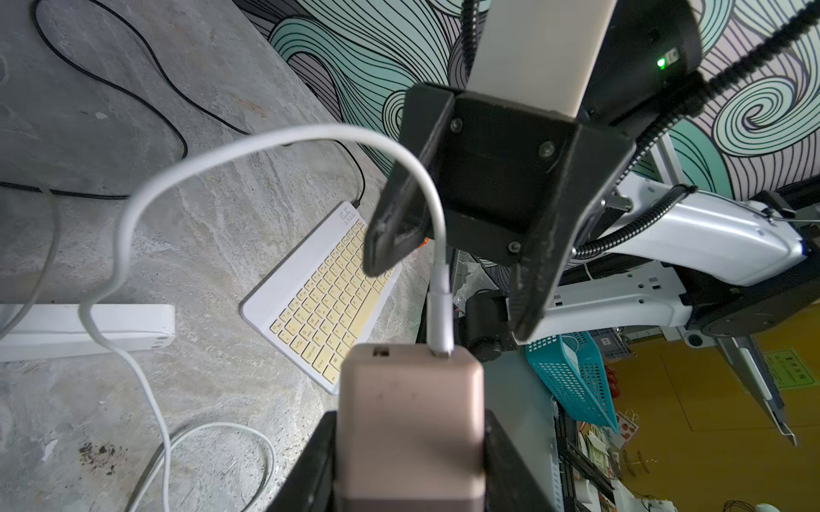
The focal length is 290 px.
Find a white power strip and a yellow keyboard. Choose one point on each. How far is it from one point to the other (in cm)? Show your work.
White power strip: pixel (66, 340), depth ≈ 18.5 cm
Yellow keyboard: pixel (323, 317), depth ≈ 36.6 cm
Gap in the image plane ≈ 11.7 cm
Depth gap = 36.6 − 18.5 = 18.1 cm
Straight-line distance = √(gap in the image plane² + depth gap²) = √(11.7² + 18.1²) = 21.6 cm
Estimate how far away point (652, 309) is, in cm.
34.6
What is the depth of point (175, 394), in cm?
24.5
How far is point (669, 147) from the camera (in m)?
0.480
